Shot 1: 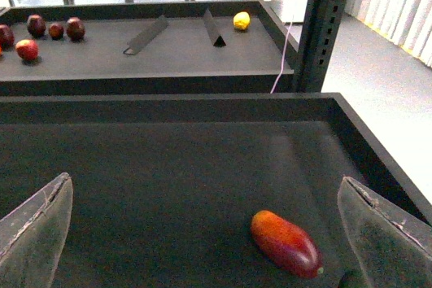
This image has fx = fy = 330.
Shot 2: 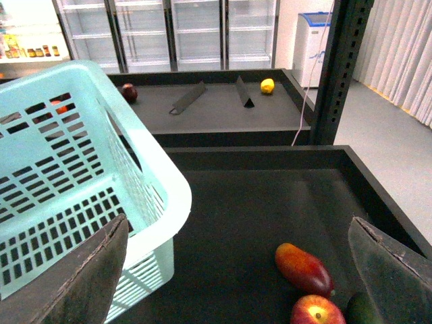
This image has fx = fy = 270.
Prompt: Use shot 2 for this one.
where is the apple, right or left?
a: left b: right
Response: b: right

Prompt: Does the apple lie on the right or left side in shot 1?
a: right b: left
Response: b: left

